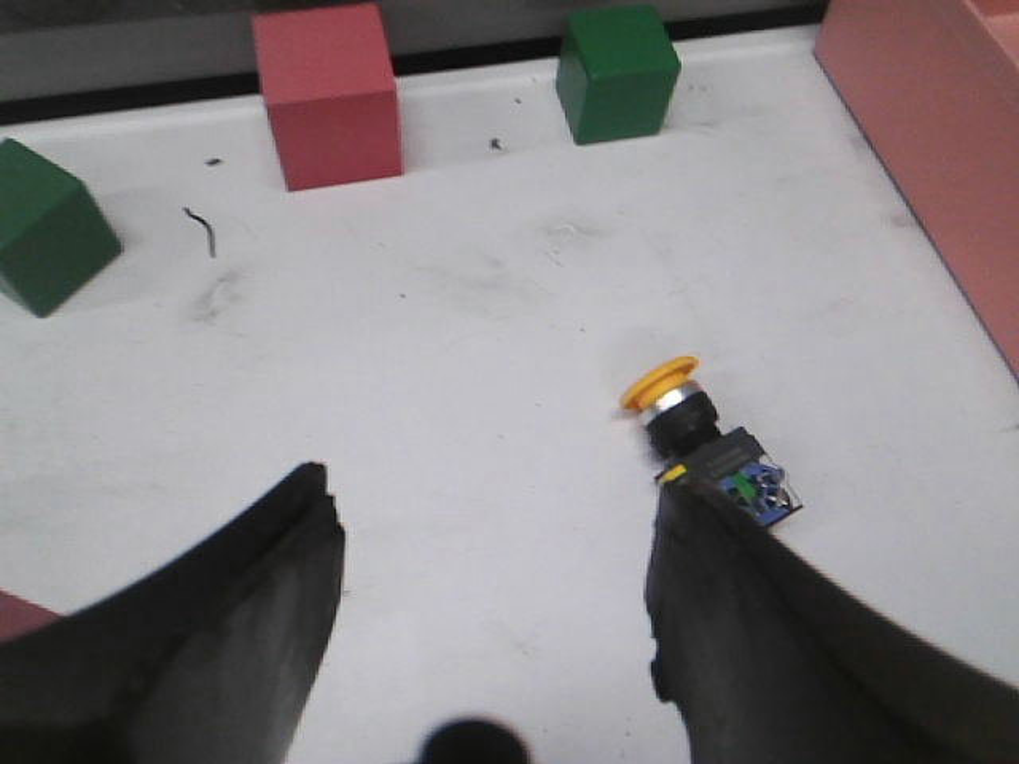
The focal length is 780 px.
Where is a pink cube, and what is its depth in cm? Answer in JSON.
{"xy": [327, 78], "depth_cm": 35.6}
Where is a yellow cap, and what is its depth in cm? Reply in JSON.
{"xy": [674, 373], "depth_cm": 32.5}
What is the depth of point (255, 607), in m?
0.083
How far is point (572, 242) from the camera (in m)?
0.394
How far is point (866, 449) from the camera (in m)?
0.349
